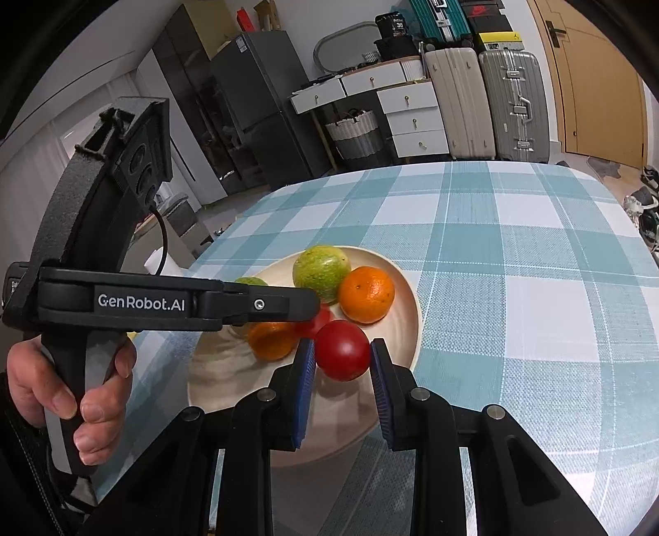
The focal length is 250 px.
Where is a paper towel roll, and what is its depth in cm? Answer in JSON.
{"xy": [152, 263], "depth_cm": 50.3}
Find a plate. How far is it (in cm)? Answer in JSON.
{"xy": [225, 371], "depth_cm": 20.1}
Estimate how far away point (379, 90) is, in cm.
118.0
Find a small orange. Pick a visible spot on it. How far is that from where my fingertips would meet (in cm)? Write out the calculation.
Where the fingertips would meet: at (343, 355), depth ≈ 12.9 cm
Small orange: at (367, 292), depth ≈ 17.4 cm
Ahead = object depth − fingertip depth = 17.4 − 12.9 = 4.5 cm
Right of the fingertips ≈ 1.7 cm
Down from the fingertips ≈ -3.2 cm
Distance = √(ahead² + right² + down²) = √(4.5² + 1.7² + (-3.2)²) = 5.8 cm
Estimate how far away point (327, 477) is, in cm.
12.1
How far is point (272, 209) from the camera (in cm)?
46.6
